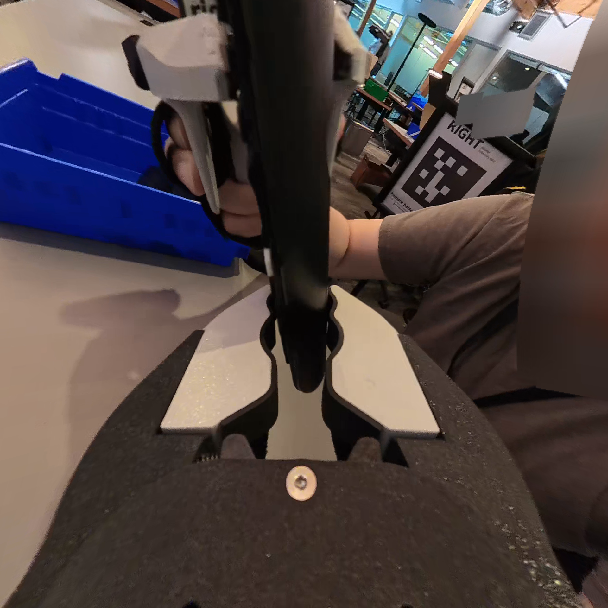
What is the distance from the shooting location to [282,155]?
0.201ft

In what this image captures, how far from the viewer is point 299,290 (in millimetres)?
88

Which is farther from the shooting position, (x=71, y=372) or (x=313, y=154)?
(x=71, y=372)

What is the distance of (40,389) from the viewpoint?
0.703ft

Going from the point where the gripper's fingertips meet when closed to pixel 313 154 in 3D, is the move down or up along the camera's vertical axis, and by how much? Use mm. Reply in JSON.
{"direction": "up", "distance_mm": 28}

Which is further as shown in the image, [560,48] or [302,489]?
[560,48]

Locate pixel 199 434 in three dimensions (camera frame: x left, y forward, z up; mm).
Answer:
(25, 61, -31)

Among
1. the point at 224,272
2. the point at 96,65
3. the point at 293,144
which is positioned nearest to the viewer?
the point at 293,144

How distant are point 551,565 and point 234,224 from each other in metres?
0.180

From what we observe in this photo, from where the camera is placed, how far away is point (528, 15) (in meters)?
4.477

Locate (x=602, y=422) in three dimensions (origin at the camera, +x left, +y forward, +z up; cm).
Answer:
(-27.6, 23.6, -10.9)

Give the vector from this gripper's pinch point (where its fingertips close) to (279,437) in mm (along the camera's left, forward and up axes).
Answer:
(25, 129, -151)

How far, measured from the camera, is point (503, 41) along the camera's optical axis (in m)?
4.780

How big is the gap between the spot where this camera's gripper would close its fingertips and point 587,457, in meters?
0.318

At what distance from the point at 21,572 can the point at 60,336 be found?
170mm

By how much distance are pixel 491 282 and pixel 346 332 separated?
0.304 meters

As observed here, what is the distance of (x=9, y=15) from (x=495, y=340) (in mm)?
1301

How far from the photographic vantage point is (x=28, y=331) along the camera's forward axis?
0.235 metres

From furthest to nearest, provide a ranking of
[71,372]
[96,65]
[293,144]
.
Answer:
1. [96,65]
2. [71,372]
3. [293,144]

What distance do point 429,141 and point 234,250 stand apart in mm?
636

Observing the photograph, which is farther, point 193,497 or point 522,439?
point 522,439

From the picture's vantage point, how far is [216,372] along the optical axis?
7.7 cm

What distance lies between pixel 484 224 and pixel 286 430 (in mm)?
344

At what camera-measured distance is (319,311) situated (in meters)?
0.100

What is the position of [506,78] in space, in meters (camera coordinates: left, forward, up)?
(-3.844, 4.834, 4.282)

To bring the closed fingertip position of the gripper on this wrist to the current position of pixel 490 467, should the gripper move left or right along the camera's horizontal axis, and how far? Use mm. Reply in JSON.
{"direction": "right", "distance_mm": 42}

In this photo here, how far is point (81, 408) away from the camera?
8.59 inches
